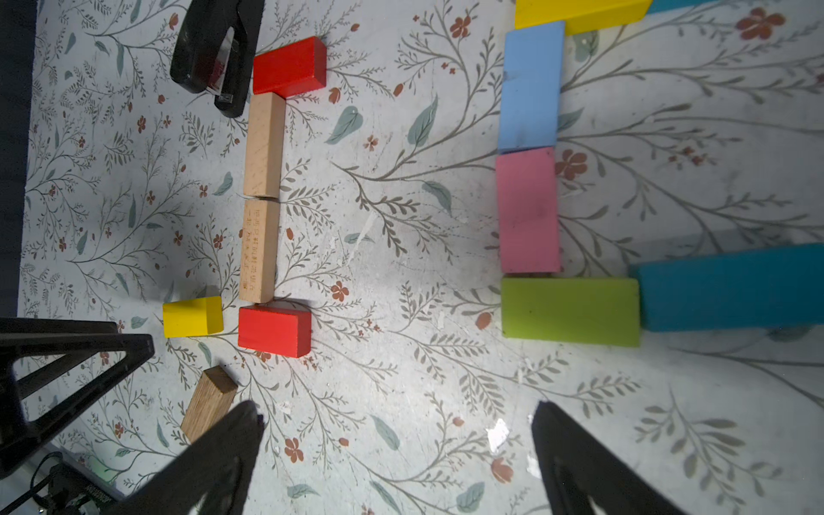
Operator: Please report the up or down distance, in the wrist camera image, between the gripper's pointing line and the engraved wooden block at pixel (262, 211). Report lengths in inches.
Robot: up by 0.5 in
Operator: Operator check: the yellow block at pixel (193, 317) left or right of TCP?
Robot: left
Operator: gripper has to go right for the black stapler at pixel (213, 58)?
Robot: no
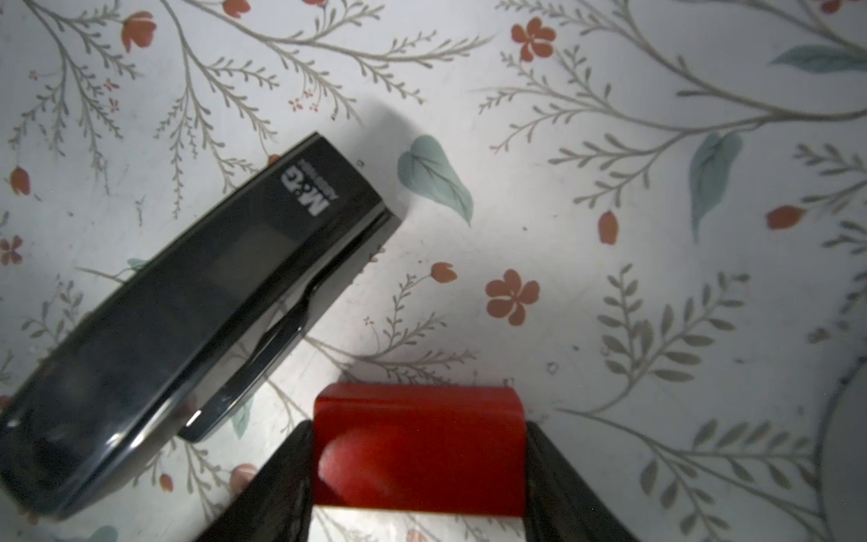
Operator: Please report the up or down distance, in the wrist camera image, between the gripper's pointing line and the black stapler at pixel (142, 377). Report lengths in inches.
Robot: up by 1.6 in
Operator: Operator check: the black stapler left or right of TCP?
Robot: left
